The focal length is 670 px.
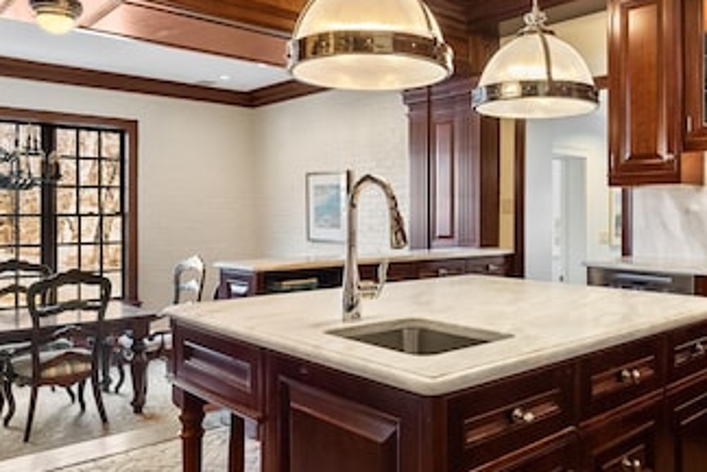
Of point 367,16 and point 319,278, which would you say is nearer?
point 367,16

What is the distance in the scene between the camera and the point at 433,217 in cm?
557

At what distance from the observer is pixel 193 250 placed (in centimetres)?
795

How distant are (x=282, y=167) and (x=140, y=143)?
4.99 feet

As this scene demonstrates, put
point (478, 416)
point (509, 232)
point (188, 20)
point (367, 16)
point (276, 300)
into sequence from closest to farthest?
point (478, 416), point (367, 16), point (276, 300), point (188, 20), point (509, 232)

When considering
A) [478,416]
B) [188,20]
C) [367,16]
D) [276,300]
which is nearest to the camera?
[478,416]

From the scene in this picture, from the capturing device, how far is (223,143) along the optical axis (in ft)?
26.6

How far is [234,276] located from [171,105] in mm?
3908

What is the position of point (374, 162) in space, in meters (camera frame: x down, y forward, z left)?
(-0.72, 6.57, -0.22)

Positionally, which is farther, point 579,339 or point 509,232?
point 509,232

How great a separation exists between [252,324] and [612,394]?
1.00 meters

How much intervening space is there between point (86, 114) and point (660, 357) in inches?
257

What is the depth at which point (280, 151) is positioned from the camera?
7.93 metres

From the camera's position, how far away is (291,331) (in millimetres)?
1801

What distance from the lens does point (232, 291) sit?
14.6ft

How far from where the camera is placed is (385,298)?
2442mm

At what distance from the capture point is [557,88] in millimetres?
2303

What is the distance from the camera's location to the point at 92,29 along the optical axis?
166 inches

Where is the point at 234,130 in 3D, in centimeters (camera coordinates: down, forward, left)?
(-126, 820, 139)

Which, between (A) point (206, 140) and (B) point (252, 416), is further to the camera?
(A) point (206, 140)

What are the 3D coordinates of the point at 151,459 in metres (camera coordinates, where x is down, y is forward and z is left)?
(1.15, 3.61, 1.02)

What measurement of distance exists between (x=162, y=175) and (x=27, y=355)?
11.6ft

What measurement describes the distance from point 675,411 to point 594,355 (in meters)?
0.51
